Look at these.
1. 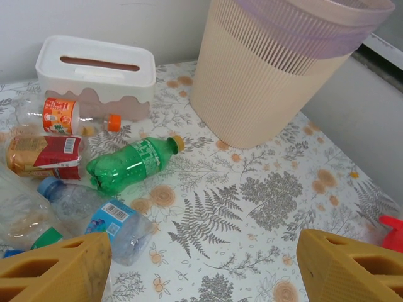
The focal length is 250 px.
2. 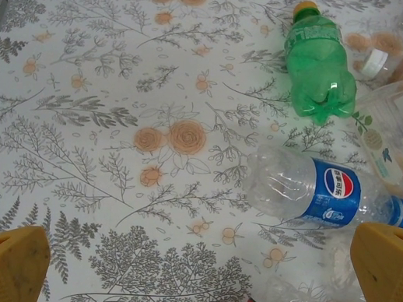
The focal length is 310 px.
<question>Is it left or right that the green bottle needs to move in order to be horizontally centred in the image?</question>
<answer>left</answer>
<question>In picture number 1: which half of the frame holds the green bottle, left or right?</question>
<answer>left</answer>
